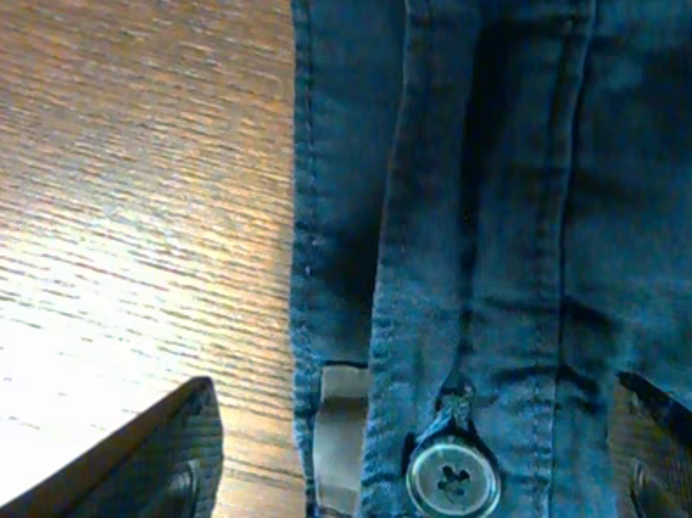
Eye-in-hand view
Checking alignment with the fabric near (636, 79): does the arm go left or right? Tell me briefly.
Answer: Pretty sure it's right.
Where does the button near (454, 485) sit laterally compared with the fingertips? Tell me briefly.
Answer: It's 0.008 m to the right.
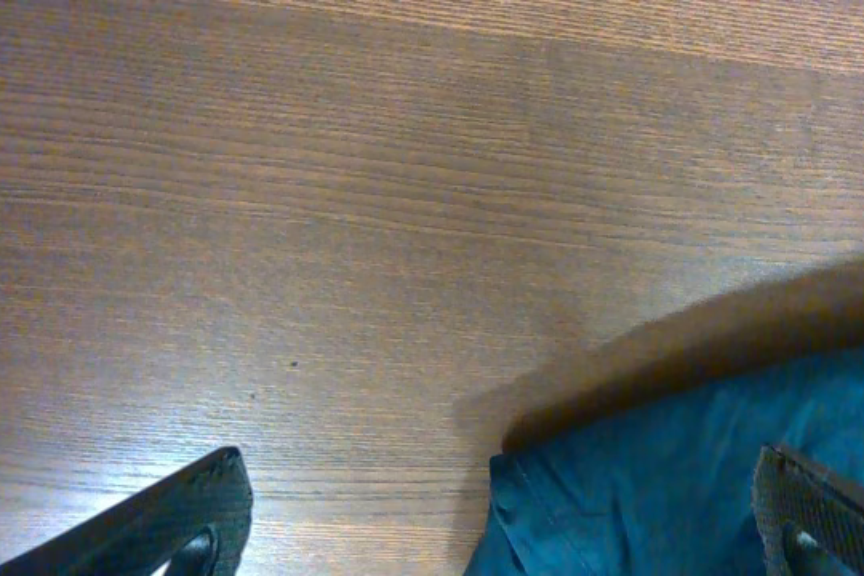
Checking alignment with the fabric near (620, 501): does the arm go left or right? Tell me briefly.
Answer: Pretty sure it's right.
